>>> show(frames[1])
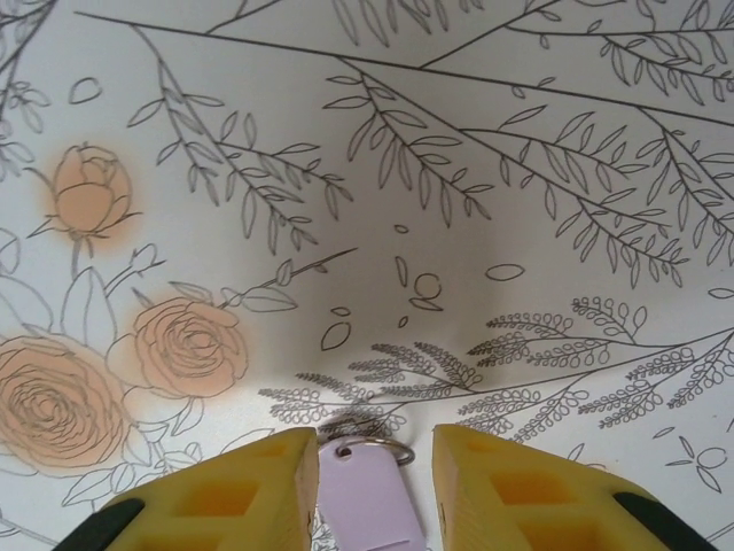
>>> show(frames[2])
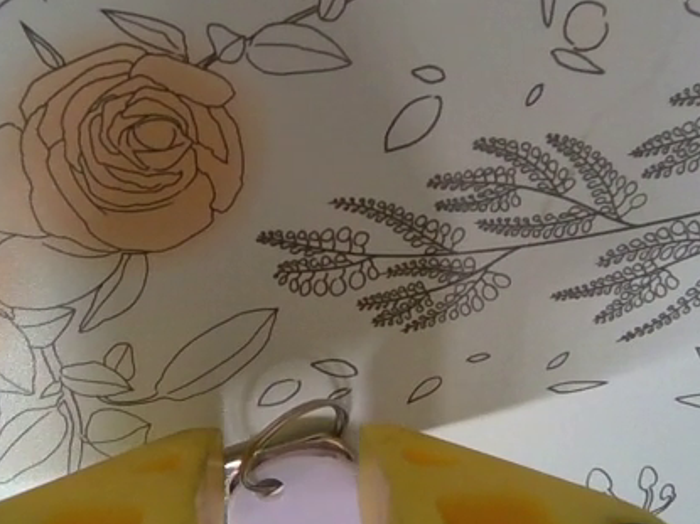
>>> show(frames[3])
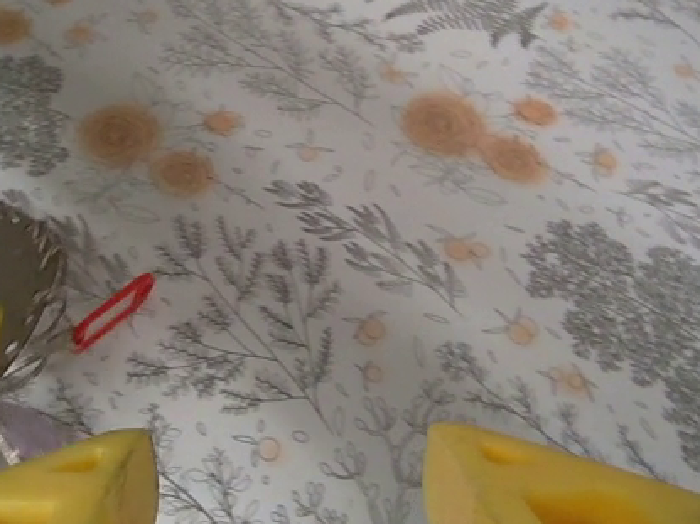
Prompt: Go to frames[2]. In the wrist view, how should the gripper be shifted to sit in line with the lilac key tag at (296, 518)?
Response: right: 0.1 cm; down: 1.6 cm

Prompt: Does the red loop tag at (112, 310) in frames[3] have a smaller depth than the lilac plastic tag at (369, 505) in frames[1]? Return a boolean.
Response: false

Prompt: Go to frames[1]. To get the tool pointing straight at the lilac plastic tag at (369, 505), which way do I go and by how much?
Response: left: 0.1 cm; down: 3.0 cm

